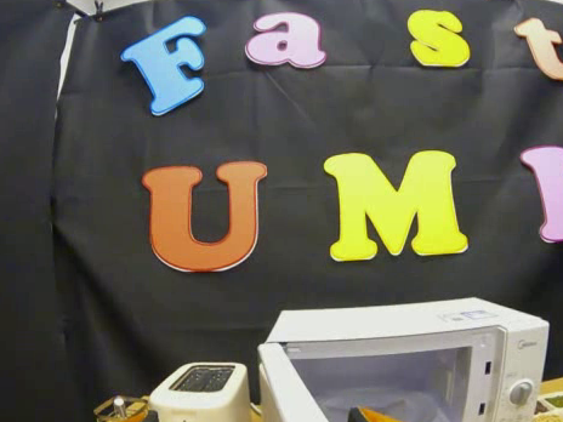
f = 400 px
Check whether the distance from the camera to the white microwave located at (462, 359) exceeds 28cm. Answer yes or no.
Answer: yes
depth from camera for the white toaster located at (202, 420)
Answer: 41.9cm
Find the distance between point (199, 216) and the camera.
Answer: 91.4cm
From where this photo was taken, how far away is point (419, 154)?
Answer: 92.5cm
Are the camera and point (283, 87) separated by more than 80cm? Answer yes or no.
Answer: yes
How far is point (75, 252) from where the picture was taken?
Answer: 87.6cm
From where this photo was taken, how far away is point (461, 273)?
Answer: 84.6cm
